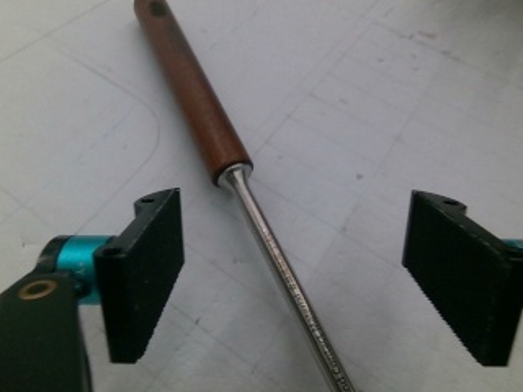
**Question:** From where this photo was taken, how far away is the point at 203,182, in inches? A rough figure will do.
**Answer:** 6 inches

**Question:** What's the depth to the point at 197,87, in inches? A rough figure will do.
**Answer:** 6 inches

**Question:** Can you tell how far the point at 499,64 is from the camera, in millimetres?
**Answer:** 204 millimetres

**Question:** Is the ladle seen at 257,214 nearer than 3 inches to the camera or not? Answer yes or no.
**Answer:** no

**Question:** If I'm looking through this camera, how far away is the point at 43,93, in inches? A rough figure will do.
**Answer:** 6 inches

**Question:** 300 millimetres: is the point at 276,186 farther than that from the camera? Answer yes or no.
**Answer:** no

